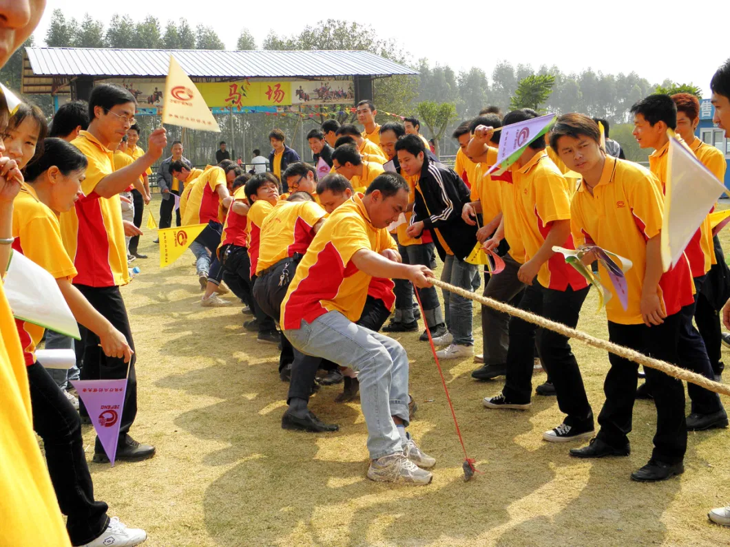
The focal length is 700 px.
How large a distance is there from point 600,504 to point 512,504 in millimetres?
439

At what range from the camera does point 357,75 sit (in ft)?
76.0

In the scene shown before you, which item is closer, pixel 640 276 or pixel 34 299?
pixel 34 299

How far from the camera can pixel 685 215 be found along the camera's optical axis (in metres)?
2.47

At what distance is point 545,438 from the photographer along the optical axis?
14.6 ft

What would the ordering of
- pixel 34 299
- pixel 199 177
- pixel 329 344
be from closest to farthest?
pixel 34 299, pixel 329 344, pixel 199 177

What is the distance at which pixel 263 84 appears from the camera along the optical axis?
904 inches

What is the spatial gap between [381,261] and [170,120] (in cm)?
199

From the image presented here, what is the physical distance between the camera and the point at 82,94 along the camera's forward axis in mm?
21266

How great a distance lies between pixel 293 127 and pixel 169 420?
44903 millimetres

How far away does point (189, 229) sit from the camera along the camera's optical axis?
7.80m

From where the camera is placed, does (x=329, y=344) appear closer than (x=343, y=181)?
Yes

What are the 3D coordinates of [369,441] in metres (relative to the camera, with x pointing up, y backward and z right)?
(-0.96, -4.00, 0.03)

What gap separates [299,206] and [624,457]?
319 cm

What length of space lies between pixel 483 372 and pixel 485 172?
1728mm

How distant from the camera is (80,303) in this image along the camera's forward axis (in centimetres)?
337

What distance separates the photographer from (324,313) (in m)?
4.27

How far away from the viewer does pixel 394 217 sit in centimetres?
442

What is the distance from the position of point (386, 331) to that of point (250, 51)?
20560 mm

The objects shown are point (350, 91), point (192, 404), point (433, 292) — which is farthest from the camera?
point (350, 91)

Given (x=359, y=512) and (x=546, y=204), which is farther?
(x=546, y=204)

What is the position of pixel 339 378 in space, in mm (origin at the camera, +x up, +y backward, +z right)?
(-875, -5863, -210)

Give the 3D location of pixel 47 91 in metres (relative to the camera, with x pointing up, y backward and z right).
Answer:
(6.18, -23.75, -10.76)
